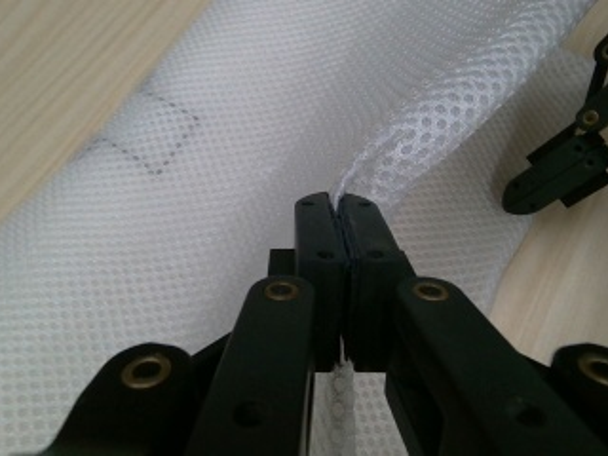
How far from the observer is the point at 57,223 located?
0.596 feet

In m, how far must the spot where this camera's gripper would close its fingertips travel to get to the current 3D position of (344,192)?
0.01

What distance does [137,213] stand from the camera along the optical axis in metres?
0.18

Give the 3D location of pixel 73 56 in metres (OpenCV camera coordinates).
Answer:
(-0.124, -0.093, 0.220)

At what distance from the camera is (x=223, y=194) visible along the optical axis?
18.7cm

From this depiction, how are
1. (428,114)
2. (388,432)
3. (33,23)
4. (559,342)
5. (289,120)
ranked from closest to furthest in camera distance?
(428,114) → (388,432) → (559,342) → (289,120) → (33,23)

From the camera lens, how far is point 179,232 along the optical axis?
0.18 m

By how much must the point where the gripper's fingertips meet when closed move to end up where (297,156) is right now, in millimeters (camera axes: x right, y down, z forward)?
(-13, -36, 83)

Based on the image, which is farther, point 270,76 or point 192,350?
point 270,76

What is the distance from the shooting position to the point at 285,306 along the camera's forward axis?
0.07 meters

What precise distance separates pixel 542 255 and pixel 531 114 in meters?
0.07

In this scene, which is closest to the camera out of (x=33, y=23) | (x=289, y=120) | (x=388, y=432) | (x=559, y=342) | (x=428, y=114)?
(x=428, y=114)

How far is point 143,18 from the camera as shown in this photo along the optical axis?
0.23 metres

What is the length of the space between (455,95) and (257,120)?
0.11 m

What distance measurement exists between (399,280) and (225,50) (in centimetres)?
18.0

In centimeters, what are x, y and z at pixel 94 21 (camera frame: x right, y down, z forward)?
(-11.7, -11.5, 22.9)

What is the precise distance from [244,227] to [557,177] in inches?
5.06

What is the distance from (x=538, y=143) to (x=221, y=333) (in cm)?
17.4

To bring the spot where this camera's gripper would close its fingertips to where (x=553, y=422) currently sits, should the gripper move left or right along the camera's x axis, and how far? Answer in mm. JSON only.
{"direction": "right", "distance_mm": 19}

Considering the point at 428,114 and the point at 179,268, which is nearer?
the point at 428,114

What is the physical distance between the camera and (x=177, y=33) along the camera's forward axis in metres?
0.23

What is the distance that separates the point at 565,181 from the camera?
0.16 metres

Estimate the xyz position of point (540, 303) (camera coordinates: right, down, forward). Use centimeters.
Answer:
(10.2, 3.2, 17.6)

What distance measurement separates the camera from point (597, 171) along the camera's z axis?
0.497ft

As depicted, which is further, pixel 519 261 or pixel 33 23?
pixel 33 23

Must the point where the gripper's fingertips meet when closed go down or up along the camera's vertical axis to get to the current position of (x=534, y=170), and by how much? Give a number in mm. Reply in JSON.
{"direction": "up", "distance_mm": 26}

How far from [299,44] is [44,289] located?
0.552 feet
